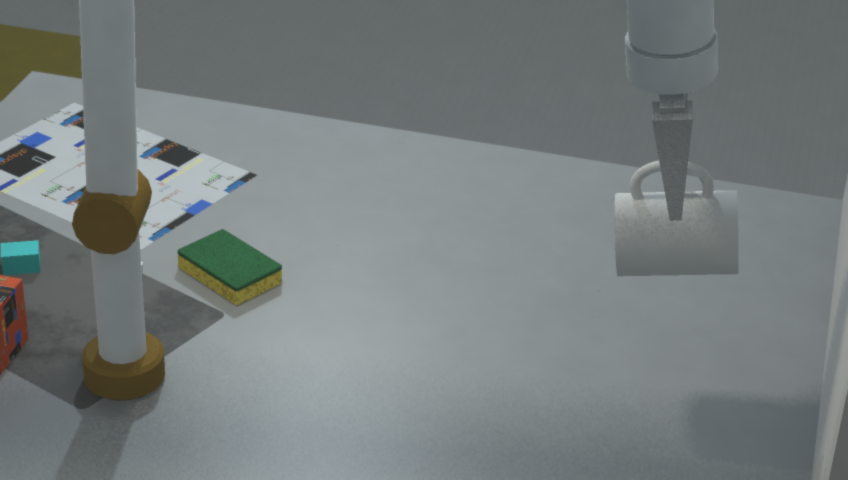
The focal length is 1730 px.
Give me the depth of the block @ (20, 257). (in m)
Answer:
1.86 meters
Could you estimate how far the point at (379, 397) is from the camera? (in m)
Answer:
1.71 meters
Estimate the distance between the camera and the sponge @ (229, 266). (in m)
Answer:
1.85 meters
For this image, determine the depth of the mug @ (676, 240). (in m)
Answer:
1.55 meters
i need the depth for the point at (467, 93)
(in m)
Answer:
4.27 meters
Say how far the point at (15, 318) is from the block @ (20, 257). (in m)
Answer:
0.14 meters
